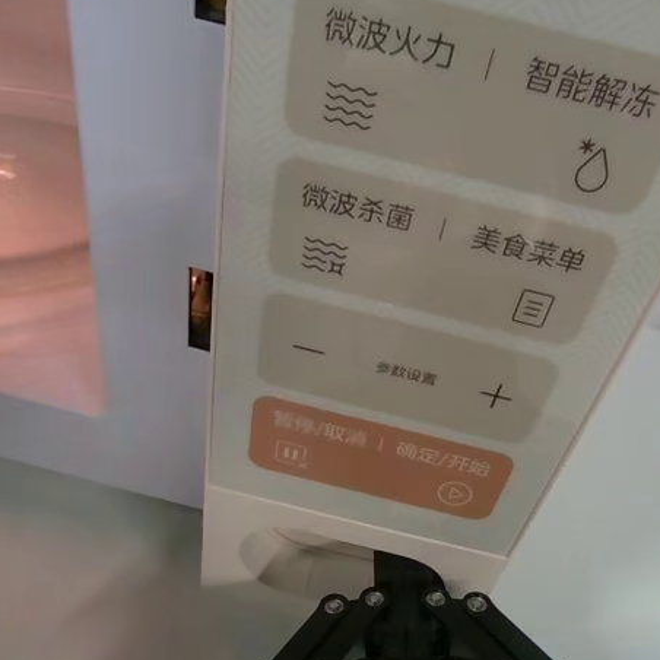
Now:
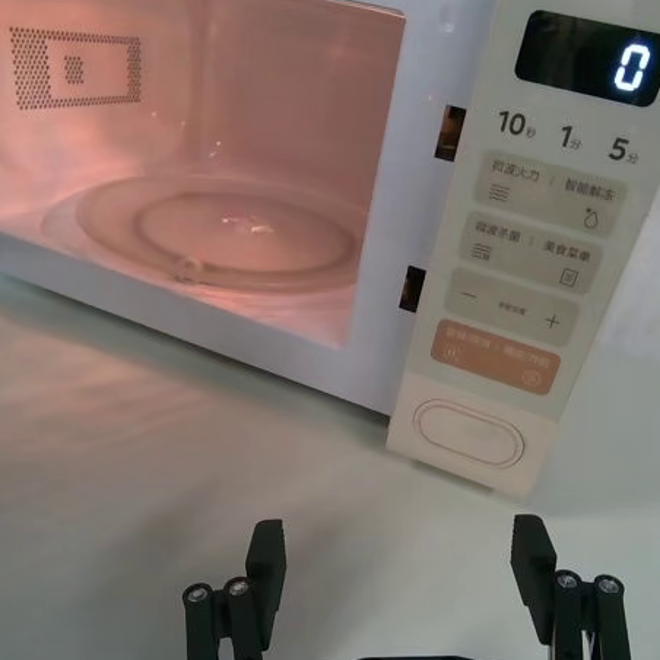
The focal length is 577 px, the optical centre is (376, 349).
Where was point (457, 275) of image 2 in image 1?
[276, 308]
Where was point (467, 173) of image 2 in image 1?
[267, 48]
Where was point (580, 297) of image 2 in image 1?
[558, 348]
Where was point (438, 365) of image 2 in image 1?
[268, 475]
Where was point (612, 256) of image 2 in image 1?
[639, 258]
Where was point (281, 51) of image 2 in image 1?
out of view
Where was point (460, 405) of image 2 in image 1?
[323, 536]
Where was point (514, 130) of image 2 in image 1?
out of view
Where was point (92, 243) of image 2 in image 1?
out of view
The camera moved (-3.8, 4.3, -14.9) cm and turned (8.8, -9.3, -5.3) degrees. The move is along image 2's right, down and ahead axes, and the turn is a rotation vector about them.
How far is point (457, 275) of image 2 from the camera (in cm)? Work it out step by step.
Match in image 1: (276, 308)
Lens distortion: small
Corrected for the turn = (276, 308) rotated by (-8.8, 9.3, 5.3) degrees = (371, 392)
Disparity in y = 392 − 275 = 117 px
Pixels from centre = 392 − 349 = 43 px
Depth = (focal length × move down − pixels from centre × move ahead) / disparity = (577 × 4.3 − 43 × (-14.9)) / 117 = (2481.1 − (-640.7)) / 117 = 3121.8 / 117 = 26.7 cm
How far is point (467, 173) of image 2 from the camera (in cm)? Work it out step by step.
Match in image 1: (267, 48)
Lens distortion: small
Corrected for the turn = (267, 48) rotated by (-8.8, 9.3, 5.3) degrees = (388, 152)
Disparity in x = 388 − 467 = -79 px
Pixels from centre = 388 − 376 = 12 px
Depth = (focal length × move right − pixels from centre × move ahead) / disparity = (577 × (-3.8) − 12 × (-14.9)) / (-79) = (-2192.6 − (-178.8)) / (-79) = -2013.8 / (-79) = 25.5 cm
